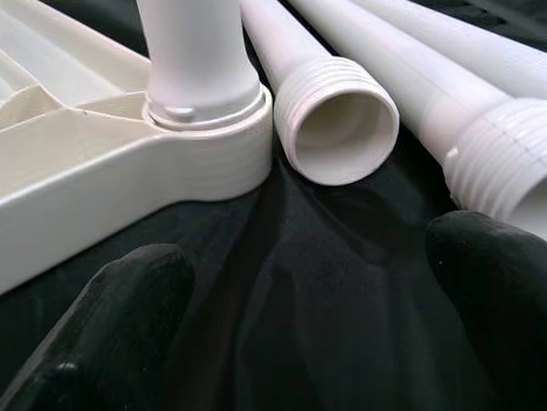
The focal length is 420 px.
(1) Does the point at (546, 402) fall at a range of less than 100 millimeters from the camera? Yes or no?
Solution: Yes
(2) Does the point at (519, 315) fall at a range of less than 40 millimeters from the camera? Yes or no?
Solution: No
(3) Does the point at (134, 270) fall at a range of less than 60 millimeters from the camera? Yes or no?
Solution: No
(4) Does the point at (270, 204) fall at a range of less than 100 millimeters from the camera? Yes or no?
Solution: No
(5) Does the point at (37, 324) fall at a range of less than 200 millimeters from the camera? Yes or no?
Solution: Yes
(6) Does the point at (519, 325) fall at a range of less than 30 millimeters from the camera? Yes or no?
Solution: No
